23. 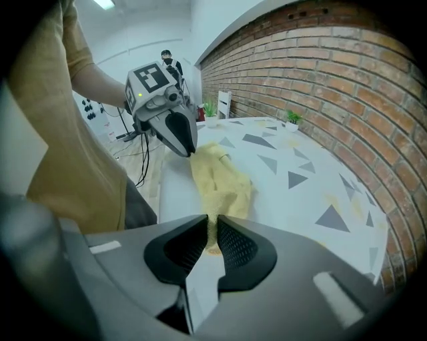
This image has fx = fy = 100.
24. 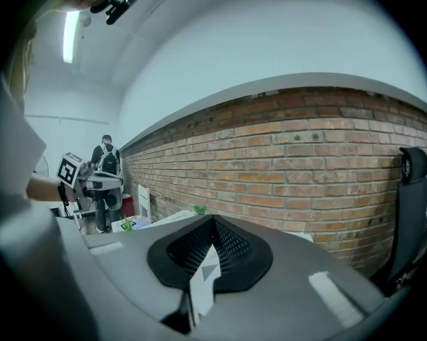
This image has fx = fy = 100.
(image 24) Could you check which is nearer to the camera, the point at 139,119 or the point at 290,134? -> The point at 290,134.
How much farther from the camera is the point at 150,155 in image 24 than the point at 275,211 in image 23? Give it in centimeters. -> 88.0 centimetres.
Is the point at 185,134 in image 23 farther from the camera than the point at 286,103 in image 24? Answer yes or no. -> No.
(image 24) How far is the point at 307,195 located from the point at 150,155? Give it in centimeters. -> Around 134.7 centimetres.
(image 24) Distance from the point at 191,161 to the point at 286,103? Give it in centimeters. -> Around 64.7 centimetres.
